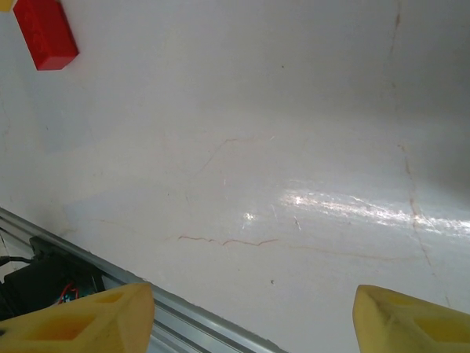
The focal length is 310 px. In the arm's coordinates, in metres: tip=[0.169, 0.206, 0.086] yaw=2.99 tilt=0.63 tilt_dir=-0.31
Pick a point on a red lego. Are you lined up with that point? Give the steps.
Red lego: at (45, 32)
Where the gripper would land if lowered straight down: (344, 211)
Error right in the picture: about -0.231 m
Error up in the picture: about 0.091 m
Picture right, in the arm's axes = (cos(yaw), sin(yaw)) = (cos(2.99), sin(2.99)) = (-0.989, 0.151)
Picture up, in the arm's axes = (-sin(yaw), cos(yaw)) = (-0.151, -0.989)
Move = error right * picture right + error up * picture up = -0.231 * (-0.989, 0.151) + 0.091 * (-0.151, -0.989) = (0.215, -0.125) m
Goal = tip + move = (0.169, 0.206) + (0.215, -0.125) = (0.384, 0.081) m
Distance to move = sqrt(0.215^2 + (-0.125)^2) = 0.249 m
Lined up (within 0.02 m)? 0.249 >= 0.02, so no
